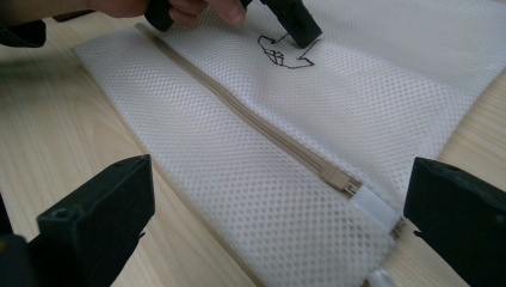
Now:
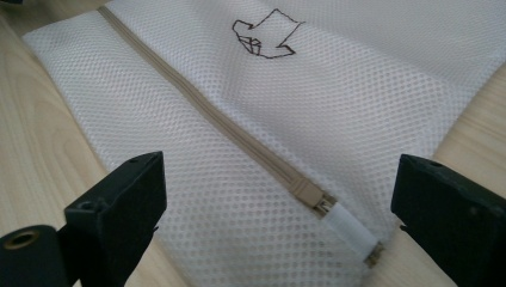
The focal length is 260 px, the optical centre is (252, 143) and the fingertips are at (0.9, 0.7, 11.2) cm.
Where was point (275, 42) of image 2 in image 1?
[295, 55]
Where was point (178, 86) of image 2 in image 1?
[213, 90]
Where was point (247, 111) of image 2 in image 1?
[277, 111]
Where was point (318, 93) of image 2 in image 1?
[336, 98]
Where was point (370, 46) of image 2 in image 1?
[381, 58]
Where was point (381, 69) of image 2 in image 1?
[392, 78]
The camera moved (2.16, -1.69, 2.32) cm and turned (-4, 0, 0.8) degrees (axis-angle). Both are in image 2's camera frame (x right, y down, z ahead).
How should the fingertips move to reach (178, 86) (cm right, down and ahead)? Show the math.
Same point in image 1: (213, 90)
Lens distortion: small
Without the rotation = (213, 90) rotated by (4, 0, -0.8) degrees = (211, 71)
Shift in x = 211 - 178 = 33 px
Pixels from centre = 211 - 252 = -41 px
Depth = (focal length × move right - pixels from centre × move ahead) / shift = (260 × 2.16 - (-41) × 2.32) / 33 = (561.6 - (-95.12)) / 33 = 656.72 / 33 = 19.9 cm
Right of the camera = (x - centre x) × depth / focal length = (178 - 252) × 19.9 / 260 = -5.7 cm
Down from the camera = (y - centre y) × depth / focal length = (86 - 143) × 19.9 / 260 = -4.4 cm
From the fingertips = (right, down, depth) - fingertips = (-5.7, -4.4, 19.9) - (0.9, 0.7, 11.2) = (-6.6, -5.1, 8.7) cm
Would the fingertips close on that exact spot? no
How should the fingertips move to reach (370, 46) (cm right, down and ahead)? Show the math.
Same point in image 1: (381, 58)
Lens distortion: small
Without the rotation = (381, 58) rotated by (4, 0, -0.8) degrees = (383, 36)
Shift in x = 383 - 370 = 13 px
Pixels from centre = 383 - 252 = 131 px
Depth = (focal length × move right - pixels from centre × move ahead) / shift = (260 × 2.16 - 131 × 2.32) / 13 = (561.6 - 303.92) / 13 = 257.68 / 13 = 19.8 cm
Right of the camera = (x - centre x) × depth / focal length = (370 - 252) × 19.8 / 260 = 9.0 cm
Down from the camera = (y - centre y) × depth / focal length = (46 - 143) × 19.8 / 260 = -7.4 cm
From the fingertips = (right, down, depth) - fingertips = (9.0, -7.4, 19.8) - (0.9, 0.7, 11.2) = (8.1, -8.1, 8.6) cm
Would the fingertips close on that exact spot? no
